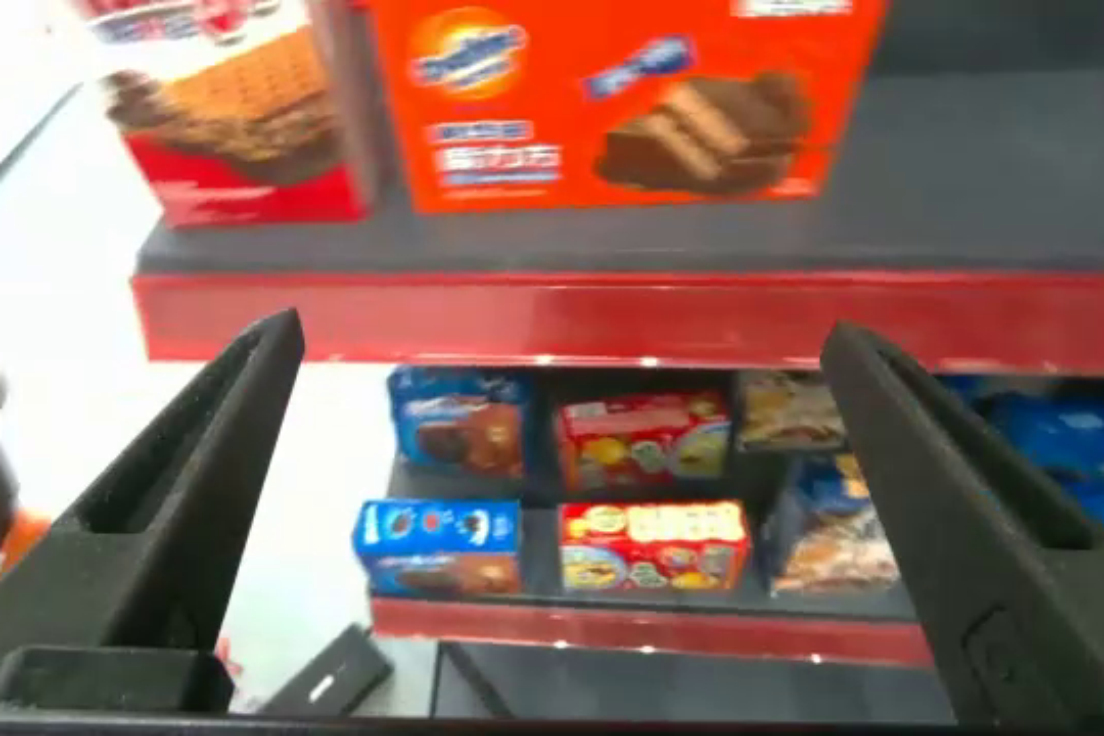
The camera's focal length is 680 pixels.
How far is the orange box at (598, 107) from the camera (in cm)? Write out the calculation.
Real size ≈ 16.7 cm
Endpoints: (391, 107), (849, 107)
Size in pixels = 849 − 391 = 458 px
Distance = focal length × real size ÷ size in pixels = 680 × 16.7 ÷ 458 = 24.8 cm
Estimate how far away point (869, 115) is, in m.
0.314
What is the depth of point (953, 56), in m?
0.343
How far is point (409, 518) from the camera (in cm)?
55.2
